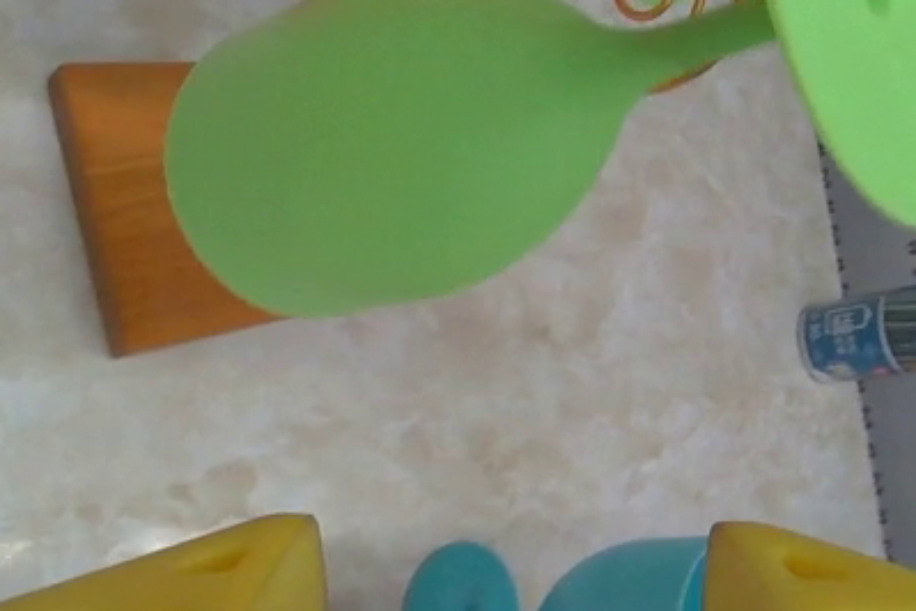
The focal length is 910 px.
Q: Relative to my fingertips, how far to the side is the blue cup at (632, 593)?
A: Right: 0.04m
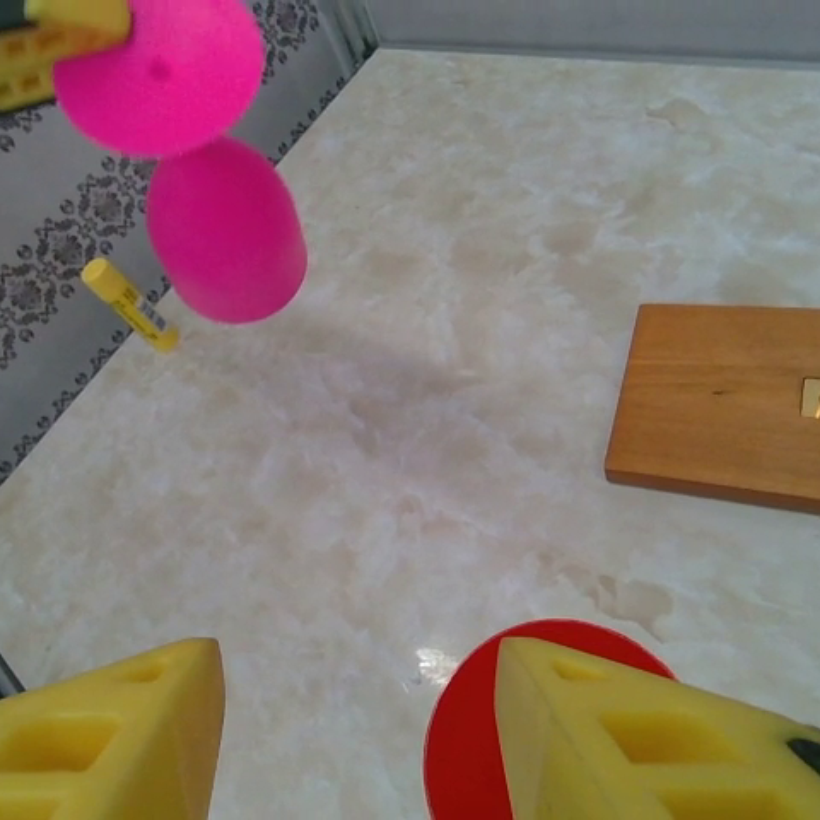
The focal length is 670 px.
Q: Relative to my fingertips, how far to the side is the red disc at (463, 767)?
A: Right: 0.03m
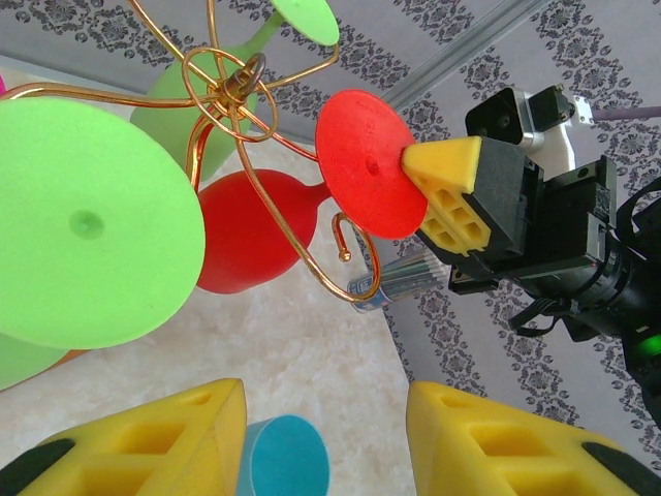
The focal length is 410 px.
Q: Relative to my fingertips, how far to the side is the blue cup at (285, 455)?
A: Left: 0.04m
